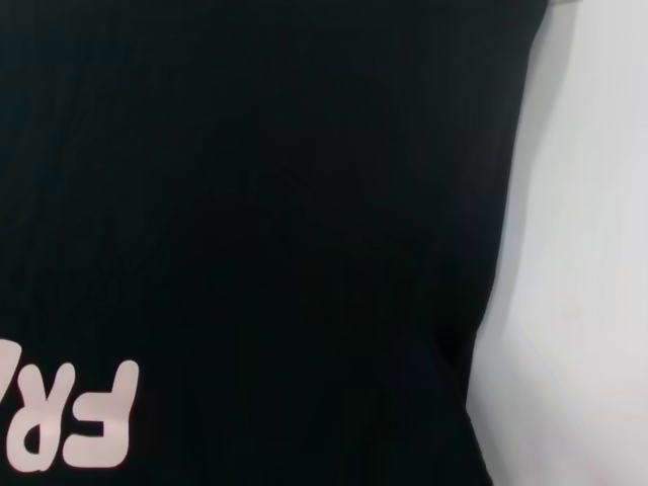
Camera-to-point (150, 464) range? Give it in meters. 0.263m
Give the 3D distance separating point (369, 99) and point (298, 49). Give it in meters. 0.058m
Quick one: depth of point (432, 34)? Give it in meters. 0.299m
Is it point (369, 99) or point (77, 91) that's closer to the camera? point (369, 99)
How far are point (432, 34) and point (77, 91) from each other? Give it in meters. 0.219m
